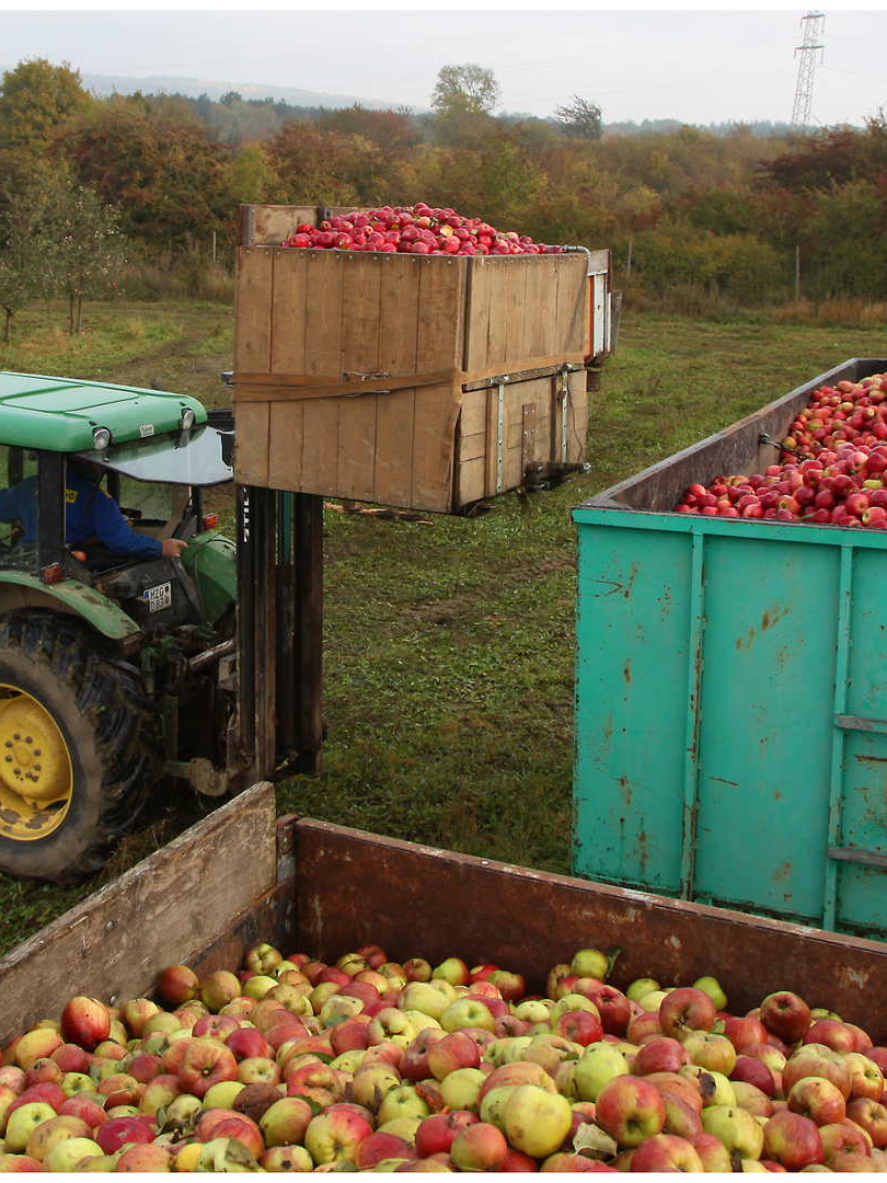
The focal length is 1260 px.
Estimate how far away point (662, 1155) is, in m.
2.71
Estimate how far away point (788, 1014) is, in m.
3.54
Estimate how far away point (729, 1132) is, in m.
2.90
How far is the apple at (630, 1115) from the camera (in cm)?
284.2
